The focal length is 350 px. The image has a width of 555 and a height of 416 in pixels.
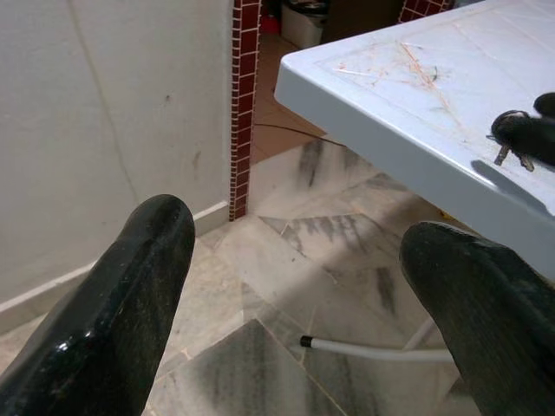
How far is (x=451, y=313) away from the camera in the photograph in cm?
8.0

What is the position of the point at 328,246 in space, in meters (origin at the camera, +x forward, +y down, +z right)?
(1.084, 0.127, 0.144)

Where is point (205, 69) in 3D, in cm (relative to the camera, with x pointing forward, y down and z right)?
(76.8, -29.7, -16.6)

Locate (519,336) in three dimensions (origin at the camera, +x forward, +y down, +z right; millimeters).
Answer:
(60, 23, 41)

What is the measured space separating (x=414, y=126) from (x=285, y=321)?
72.5 cm

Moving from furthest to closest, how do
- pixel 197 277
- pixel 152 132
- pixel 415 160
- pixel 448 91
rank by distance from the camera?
pixel 197 277, pixel 152 132, pixel 448 91, pixel 415 160

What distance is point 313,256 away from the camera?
1052 mm

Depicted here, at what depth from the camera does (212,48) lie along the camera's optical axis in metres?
0.75

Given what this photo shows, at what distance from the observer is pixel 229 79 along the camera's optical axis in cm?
81.0

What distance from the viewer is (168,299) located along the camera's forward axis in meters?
0.08

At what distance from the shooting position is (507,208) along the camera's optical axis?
24.8 centimetres

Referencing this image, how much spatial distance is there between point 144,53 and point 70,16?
0.13 m

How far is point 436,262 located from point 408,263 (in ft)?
0.05

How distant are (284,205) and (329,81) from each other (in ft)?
2.81

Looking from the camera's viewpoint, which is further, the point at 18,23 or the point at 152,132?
the point at 152,132

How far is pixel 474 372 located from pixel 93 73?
2.352ft

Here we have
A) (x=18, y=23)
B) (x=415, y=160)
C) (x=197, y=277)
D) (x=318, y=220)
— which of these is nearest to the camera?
(x=415, y=160)

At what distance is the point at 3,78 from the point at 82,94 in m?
0.11

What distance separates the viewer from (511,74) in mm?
409

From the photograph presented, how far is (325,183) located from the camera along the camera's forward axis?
128.8 cm

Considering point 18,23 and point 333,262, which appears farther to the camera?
point 333,262

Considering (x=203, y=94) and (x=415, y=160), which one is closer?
(x=415, y=160)

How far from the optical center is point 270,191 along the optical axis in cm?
122.0
